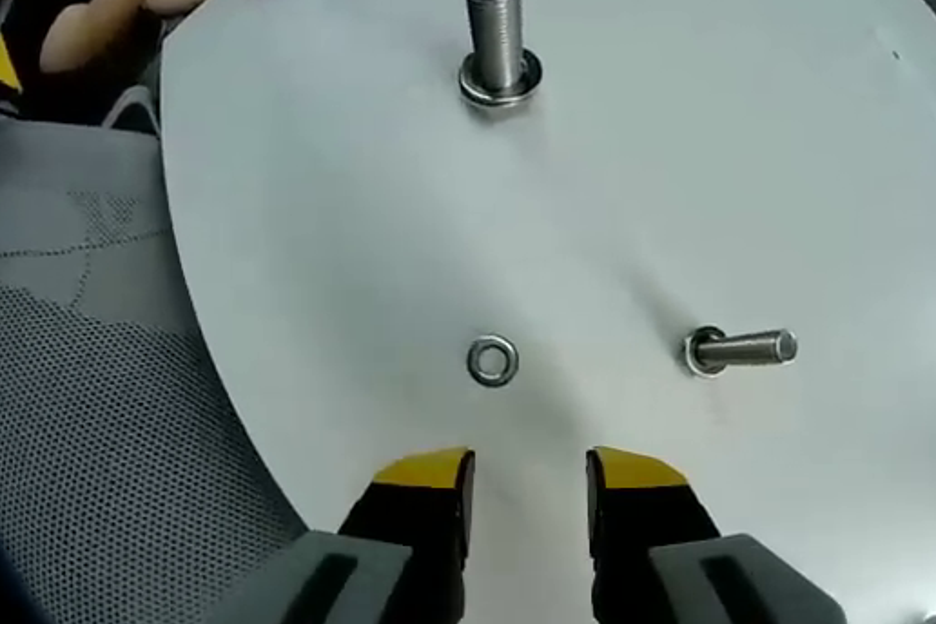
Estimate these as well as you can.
* **width (the washer at (490, 361)):** 2.0 cm
* **which nearer the large threaded stud at (496, 37) or the washer at (490, 361):** the large threaded stud
* **lens-to-smaller bolt at (739, 351) distance:** 10.1 cm
* **line length the white table at (779, 124) to the washer at (490, 361):** 19.6 cm
* **3D distance between the smaller bolt at (739, 351) and the large threaded stud at (496, 37):** 13.1 cm
* **the white table at (779, 124) range from camera:** 15.9 cm
